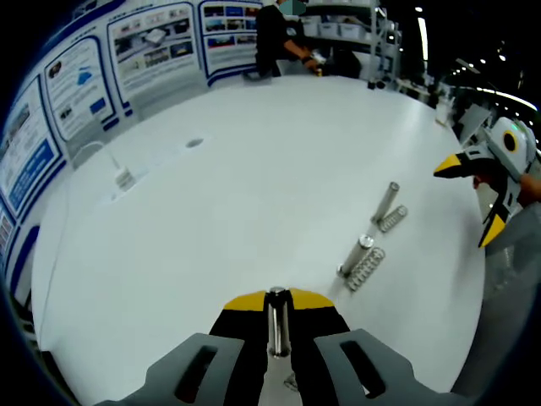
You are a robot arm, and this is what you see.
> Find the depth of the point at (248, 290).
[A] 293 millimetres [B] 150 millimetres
[B] 150 millimetres
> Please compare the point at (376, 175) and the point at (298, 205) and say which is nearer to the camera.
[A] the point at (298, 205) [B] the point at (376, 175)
[A] the point at (298, 205)
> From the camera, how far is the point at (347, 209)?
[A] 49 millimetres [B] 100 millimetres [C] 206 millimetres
[C] 206 millimetres
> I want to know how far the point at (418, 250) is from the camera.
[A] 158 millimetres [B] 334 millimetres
[A] 158 millimetres
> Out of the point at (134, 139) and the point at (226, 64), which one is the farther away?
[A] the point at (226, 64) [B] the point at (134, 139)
[A] the point at (226, 64)
